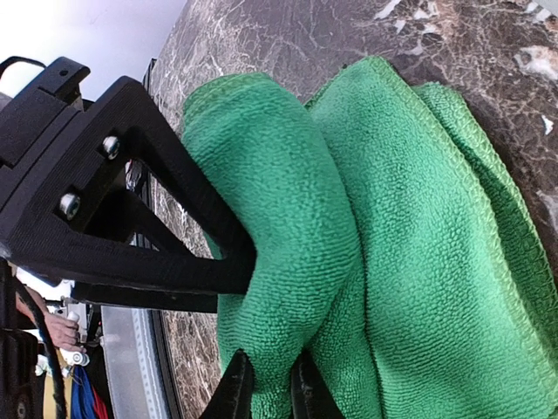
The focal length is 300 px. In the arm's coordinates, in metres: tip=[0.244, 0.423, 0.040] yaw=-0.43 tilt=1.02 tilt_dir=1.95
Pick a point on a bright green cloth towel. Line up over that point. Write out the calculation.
Bright green cloth towel: pixel (418, 262)
Spot straight below the gripper: (334, 342)
Offset right in the picture ≈ 0.041 m
Offset up in the picture ≈ 0.033 m
Picture right, in the arm's axes = (cos(yaw), sin(yaw)) = (cos(-0.43), sin(-0.43)) = (0.909, -0.417)
Picture up, in the arm's axes = (-sin(yaw), cos(yaw)) = (0.417, 0.909)
Move = offset right × picture right + offset up × picture up = 0.041 × (0.909, -0.417) + 0.033 × (0.417, 0.909) = (0.051, 0.013) m
Target = tip + move = (0.244, 0.423) + (0.051, 0.013) = (0.295, 0.436) m
Distance to move = √(0.051² + 0.013²) = 0.053 m
Lined up to begin with (within 0.02 m)? 0.053 ≥ 0.02, so no
